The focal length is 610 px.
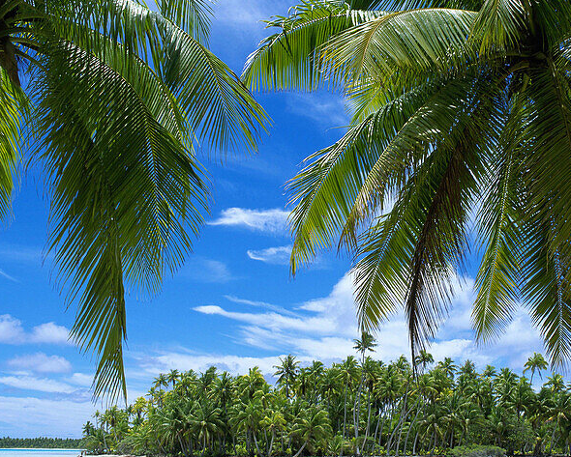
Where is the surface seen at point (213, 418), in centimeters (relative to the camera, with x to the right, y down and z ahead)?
(-675, 1843, 5922)

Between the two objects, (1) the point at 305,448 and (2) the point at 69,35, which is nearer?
(2) the point at 69,35

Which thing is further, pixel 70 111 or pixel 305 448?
pixel 305 448

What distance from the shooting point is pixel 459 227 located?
6.59 meters

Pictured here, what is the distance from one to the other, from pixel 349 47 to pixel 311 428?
175 ft

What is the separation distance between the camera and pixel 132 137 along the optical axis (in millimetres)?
5104

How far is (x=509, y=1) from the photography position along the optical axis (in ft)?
13.8

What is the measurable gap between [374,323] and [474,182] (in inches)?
74.8

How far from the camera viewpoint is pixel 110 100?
514 centimetres

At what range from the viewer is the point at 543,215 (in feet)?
18.1

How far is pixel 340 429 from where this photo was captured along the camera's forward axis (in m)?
63.0

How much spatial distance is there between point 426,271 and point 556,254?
4.54 feet

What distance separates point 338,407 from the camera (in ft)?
206

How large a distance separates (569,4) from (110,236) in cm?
450

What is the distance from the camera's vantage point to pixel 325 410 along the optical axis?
5796 centimetres

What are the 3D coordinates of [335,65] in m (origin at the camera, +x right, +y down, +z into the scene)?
(0.41, -1.31, 4.86)

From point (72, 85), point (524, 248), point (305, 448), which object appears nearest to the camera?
point (72, 85)

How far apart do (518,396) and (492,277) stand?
62792mm

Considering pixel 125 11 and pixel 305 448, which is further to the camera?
pixel 305 448

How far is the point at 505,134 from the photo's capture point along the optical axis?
6.05 metres

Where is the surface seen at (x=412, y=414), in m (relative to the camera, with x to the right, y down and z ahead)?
(13.03, 18.92, 60.21)

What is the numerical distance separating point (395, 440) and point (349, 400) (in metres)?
6.06

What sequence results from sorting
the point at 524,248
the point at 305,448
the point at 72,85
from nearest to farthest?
the point at 72,85, the point at 524,248, the point at 305,448
